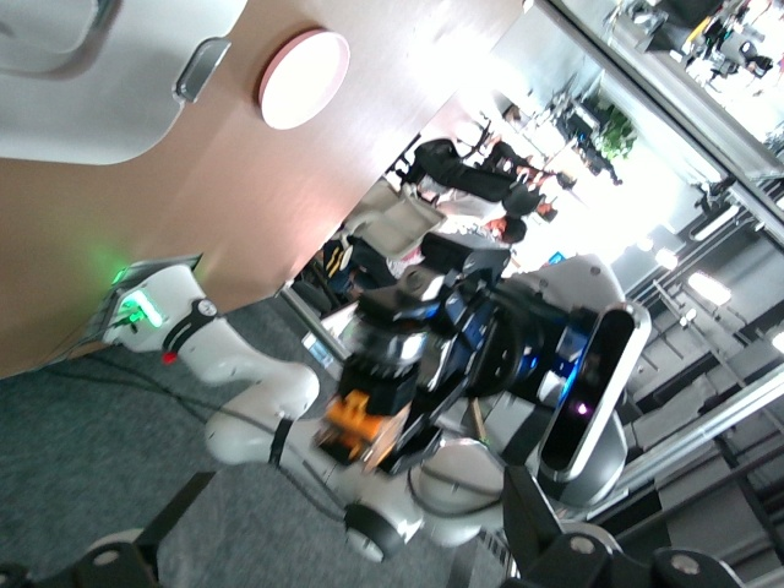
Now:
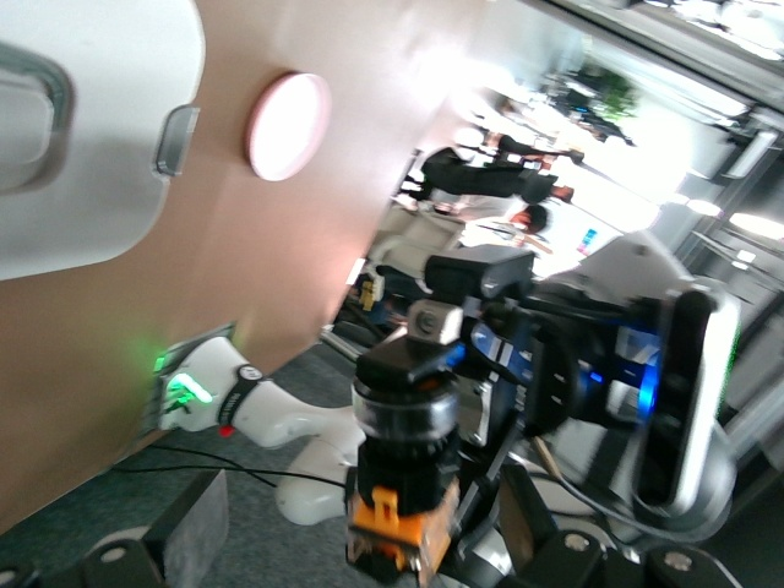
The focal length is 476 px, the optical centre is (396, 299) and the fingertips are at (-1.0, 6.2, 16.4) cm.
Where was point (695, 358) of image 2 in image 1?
[612, 364]
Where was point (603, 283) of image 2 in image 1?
[557, 289]
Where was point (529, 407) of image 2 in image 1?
[473, 372]
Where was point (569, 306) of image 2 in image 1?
[525, 301]
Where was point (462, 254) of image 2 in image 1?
[451, 236]
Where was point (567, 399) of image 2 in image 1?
[506, 374]
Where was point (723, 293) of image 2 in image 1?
[644, 315]
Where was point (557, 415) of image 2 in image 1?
[495, 385]
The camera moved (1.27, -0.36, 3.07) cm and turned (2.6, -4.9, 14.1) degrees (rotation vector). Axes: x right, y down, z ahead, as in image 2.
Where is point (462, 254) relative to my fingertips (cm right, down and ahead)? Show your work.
Same point in image 1: (451, 236)
Lens distortion: small
With the camera's turn undone = (451, 236) rotated by (-2.6, 4.9, -14.1) degrees = (477, 240)
Disparity in x = 477 - 462 = 15 px
Pixels from centre = 477 - 396 = 81 px
Depth = (focal length * move right - pixels from centre * move ahead) / disparity = (476 * 1.27 - 81 * 3.07) / 15 = (604.52 - 248.67) / 15 = 355.85 / 15 = 23.7 cm
Right of the camera = (x - centre x) * depth / focal length = (462 - 396) * 23.7 / 476 = 3.3 cm
Down from the camera = (y - centre y) * depth / focal length = (254 - 299) * 23.7 / 476 = -2.2 cm
From the fingertips = (right, down, depth) - fingertips = (3.3, -2.2, 23.7) - (-1.0, 6.2, 16.4) = (4.3, -8.4, 7.3) cm
Would the fingertips close on that exact spot? no
